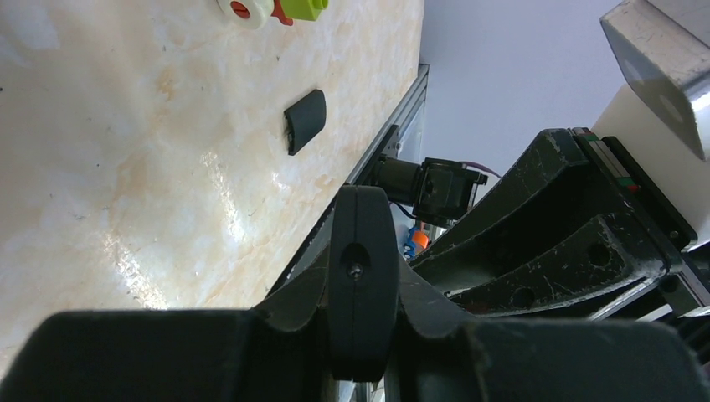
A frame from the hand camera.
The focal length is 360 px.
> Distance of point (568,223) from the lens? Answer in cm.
Around 14.4 centimetres.
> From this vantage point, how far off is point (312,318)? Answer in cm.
Around 7.4 centimetres.
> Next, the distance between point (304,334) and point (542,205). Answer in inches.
Around 4.6 inches.
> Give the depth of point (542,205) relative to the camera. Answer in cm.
Around 14.4 centimetres.
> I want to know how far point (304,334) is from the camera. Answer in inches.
Around 2.6 inches.
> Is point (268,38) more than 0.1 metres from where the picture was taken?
Yes.
